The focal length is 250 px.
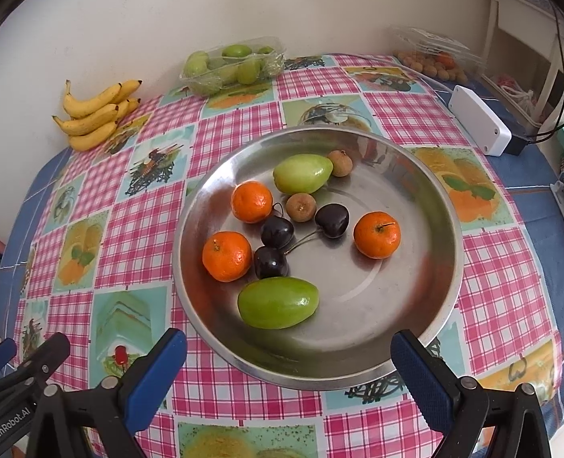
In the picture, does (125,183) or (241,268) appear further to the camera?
(125,183)

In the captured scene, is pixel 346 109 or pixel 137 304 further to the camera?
pixel 346 109

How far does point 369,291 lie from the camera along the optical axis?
181 millimetres

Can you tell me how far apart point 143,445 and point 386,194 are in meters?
0.34

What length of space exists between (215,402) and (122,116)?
569 mm

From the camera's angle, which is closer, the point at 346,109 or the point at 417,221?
the point at 417,221

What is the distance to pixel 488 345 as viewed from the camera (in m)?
0.13

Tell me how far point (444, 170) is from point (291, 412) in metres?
0.28

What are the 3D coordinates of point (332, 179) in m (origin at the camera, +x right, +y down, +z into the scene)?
(0.050, -0.050, 0.239)

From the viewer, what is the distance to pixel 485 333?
138mm

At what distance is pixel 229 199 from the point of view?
23.7 centimetres

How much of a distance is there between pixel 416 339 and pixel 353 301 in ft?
0.32

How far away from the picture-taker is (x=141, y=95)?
0.45m

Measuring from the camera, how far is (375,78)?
13.45 inches

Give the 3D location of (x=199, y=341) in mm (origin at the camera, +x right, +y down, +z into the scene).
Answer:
(-69, 91, 180)

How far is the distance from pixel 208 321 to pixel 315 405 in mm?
99

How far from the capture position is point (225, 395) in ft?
0.50

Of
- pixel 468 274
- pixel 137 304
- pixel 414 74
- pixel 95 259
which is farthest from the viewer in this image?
pixel 414 74

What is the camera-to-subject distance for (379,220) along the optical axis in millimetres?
176

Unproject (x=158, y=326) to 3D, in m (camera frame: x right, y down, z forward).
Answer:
(-0.114, 0.086, 0.192)

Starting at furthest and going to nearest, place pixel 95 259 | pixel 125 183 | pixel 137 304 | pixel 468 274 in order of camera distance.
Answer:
1. pixel 125 183
2. pixel 95 259
3. pixel 137 304
4. pixel 468 274

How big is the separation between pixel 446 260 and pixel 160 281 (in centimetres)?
25.2

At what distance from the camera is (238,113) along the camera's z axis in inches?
13.06
